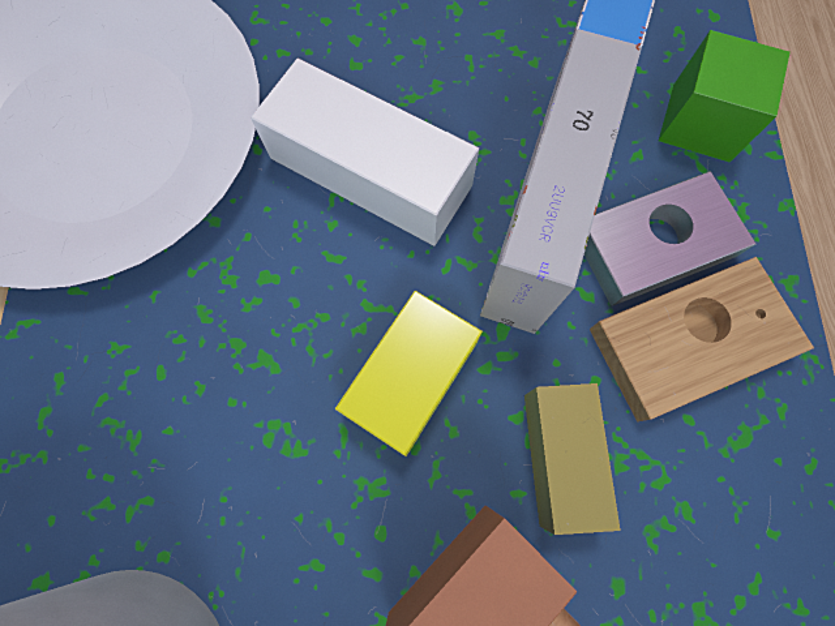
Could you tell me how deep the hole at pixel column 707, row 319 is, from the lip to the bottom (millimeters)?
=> Approximately 13 millimetres.
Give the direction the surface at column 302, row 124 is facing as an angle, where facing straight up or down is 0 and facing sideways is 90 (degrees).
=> Approximately 0 deg.
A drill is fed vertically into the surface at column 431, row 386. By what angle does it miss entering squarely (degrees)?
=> Approximately 0 deg.
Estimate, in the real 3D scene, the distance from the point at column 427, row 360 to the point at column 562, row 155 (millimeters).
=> Approximately 107 millimetres.
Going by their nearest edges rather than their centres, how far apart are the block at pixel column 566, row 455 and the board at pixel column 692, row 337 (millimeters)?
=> Approximately 20 millimetres.
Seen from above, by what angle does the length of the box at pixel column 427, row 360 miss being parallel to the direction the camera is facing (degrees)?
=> Approximately 34 deg.
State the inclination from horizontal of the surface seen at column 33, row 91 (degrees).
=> Approximately 0 deg.
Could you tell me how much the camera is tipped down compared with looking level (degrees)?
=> Approximately 74 deg.
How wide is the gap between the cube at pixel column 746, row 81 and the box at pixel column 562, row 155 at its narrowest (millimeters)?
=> Approximately 37 millimetres.
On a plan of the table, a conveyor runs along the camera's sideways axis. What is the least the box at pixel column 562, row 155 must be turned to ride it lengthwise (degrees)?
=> Approximately 71 deg.
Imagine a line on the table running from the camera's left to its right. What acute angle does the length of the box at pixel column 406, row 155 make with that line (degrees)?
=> Approximately 30 deg.
